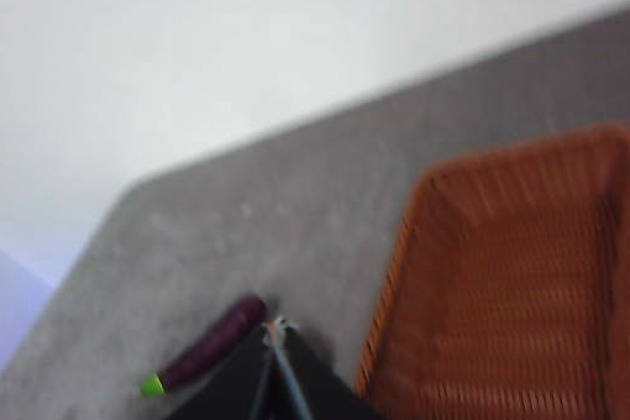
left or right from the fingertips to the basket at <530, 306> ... right
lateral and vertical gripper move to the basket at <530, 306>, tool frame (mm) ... 193 right and 139 down
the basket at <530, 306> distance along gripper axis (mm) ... 264
